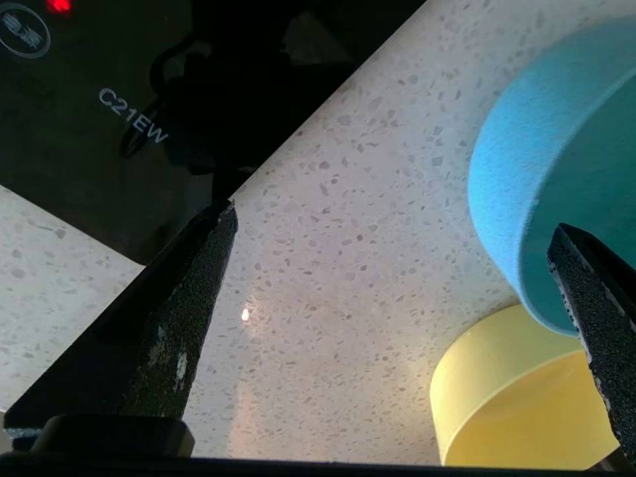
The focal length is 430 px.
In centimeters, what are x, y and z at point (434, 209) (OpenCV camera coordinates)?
(4.8, -1.2, 17.3)

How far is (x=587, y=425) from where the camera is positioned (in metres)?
0.238

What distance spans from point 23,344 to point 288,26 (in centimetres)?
15.2

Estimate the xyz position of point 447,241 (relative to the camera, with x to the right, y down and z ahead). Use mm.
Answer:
(57, 1, 183)

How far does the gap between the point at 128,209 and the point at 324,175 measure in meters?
0.066

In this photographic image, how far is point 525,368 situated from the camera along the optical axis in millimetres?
172

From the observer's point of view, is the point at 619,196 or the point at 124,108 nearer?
the point at 124,108

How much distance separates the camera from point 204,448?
22.5 cm

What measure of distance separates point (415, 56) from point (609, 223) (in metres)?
0.121

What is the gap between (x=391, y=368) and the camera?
0.723 feet

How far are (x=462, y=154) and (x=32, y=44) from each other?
0.452 ft

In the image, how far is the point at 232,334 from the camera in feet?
0.616

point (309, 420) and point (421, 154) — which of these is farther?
point (309, 420)

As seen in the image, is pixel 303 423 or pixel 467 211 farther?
pixel 303 423

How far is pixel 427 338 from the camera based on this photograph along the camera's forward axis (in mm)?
214

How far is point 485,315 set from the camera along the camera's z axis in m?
0.212

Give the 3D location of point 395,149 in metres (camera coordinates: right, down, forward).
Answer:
(0.029, -0.033, 0.156)

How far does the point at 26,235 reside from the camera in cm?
14.9

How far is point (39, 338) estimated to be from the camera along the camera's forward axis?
0.171 m

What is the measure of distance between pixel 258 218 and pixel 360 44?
0.069 meters

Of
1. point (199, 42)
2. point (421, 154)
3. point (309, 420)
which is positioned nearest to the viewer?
point (199, 42)

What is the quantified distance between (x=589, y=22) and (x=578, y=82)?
46 millimetres

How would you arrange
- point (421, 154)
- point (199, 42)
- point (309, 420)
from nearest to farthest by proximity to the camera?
point (199, 42)
point (421, 154)
point (309, 420)
